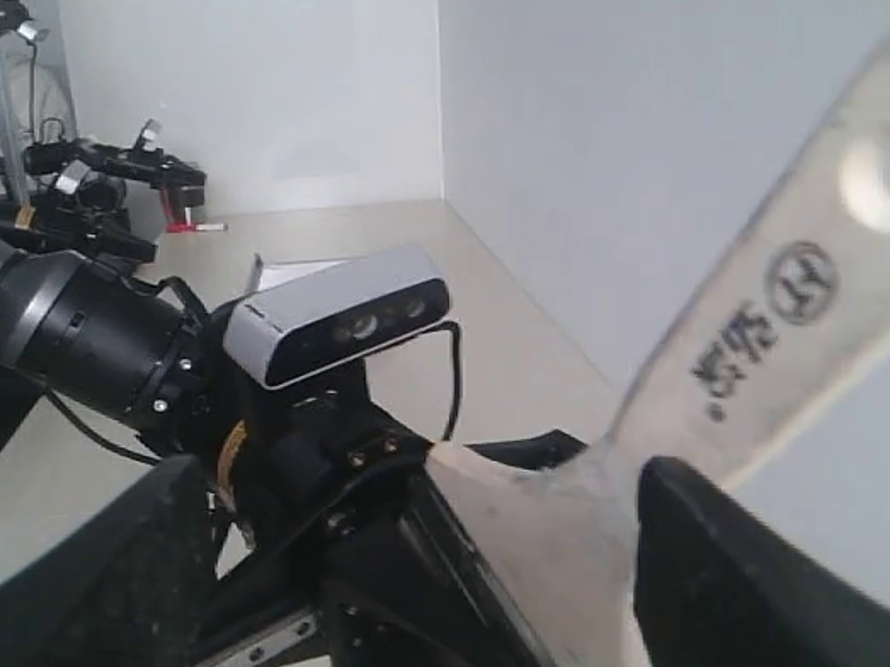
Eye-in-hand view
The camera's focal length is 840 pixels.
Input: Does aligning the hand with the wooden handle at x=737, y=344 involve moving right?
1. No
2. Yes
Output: 2
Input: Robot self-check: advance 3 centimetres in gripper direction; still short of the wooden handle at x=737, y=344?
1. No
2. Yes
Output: 1
